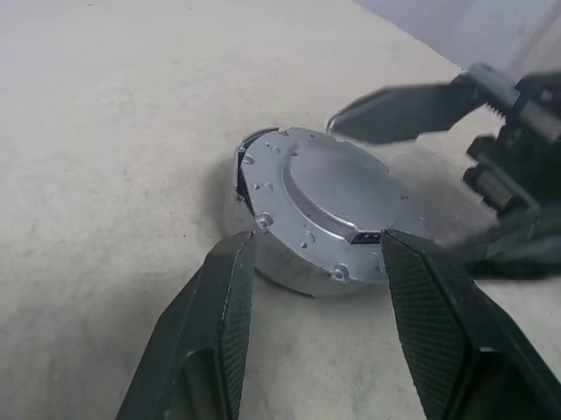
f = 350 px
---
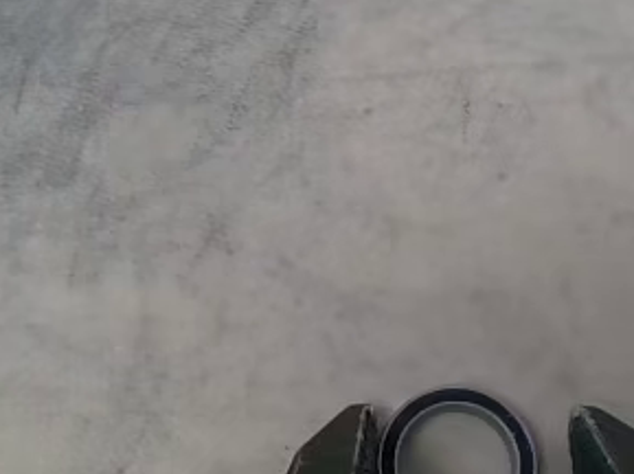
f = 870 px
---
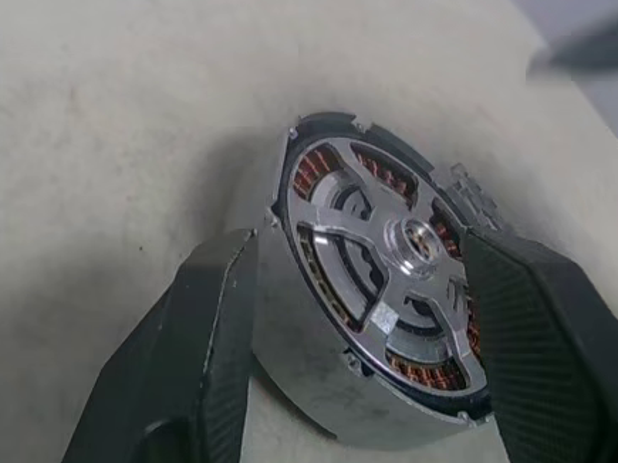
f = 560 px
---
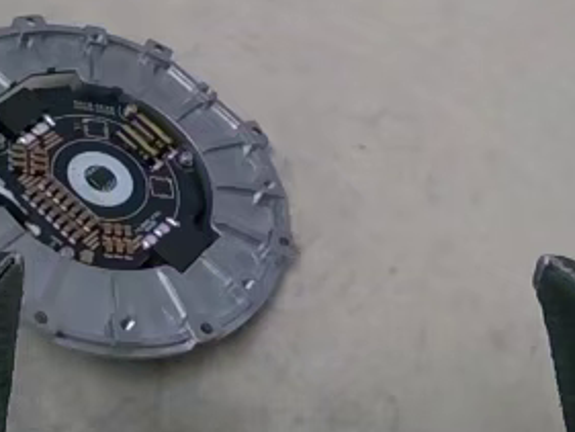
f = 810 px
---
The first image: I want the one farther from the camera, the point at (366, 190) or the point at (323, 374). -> The point at (366, 190)
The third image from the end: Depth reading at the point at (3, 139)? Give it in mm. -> Roughly 127 mm
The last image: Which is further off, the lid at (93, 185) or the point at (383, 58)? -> The point at (383, 58)
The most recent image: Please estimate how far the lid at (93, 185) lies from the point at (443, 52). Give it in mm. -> Roughly 118 mm
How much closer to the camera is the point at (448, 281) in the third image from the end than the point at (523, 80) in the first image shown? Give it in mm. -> 27 mm
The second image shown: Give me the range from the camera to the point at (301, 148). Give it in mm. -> Roughly 125 mm
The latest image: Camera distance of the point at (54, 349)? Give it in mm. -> Roughly 148 mm
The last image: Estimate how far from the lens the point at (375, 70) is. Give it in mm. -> Roughly 221 mm
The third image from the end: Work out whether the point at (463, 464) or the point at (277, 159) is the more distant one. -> The point at (277, 159)
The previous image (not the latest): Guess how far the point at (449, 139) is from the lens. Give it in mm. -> Roughly 295 mm
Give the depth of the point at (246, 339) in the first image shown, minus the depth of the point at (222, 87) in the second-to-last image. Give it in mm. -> -102 mm
